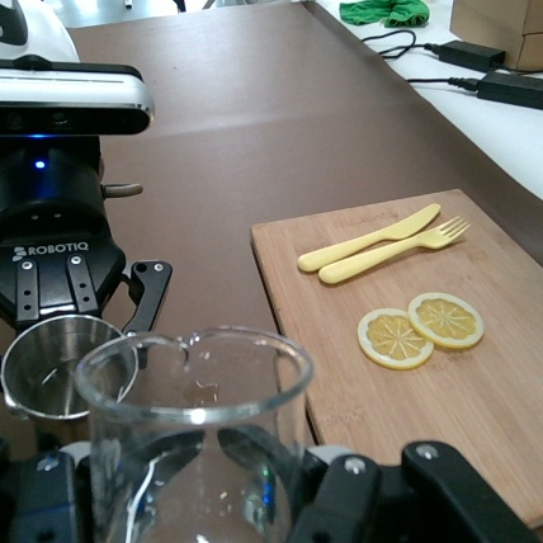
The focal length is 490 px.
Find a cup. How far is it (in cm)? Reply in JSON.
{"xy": [198, 442], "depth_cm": 10.1}
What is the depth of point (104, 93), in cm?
22.3
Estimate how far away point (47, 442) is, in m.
0.206
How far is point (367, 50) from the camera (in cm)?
97.6
